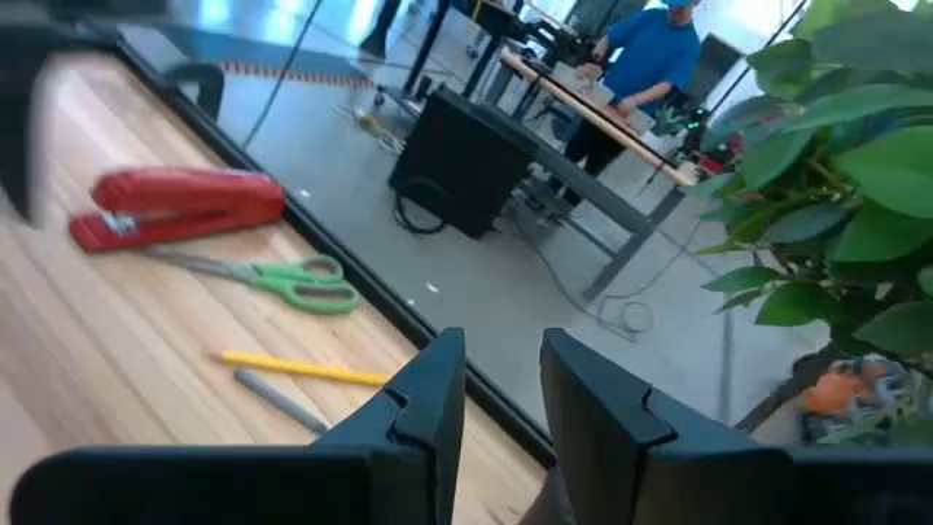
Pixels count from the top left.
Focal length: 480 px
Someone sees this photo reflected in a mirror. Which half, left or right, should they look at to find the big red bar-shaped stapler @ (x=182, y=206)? Right.
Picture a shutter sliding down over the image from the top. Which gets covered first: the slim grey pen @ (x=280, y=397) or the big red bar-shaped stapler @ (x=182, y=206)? The big red bar-shaped stapler.
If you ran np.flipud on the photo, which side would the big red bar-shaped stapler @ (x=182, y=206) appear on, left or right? Left.
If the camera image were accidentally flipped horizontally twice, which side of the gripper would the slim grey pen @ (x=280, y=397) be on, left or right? Left.
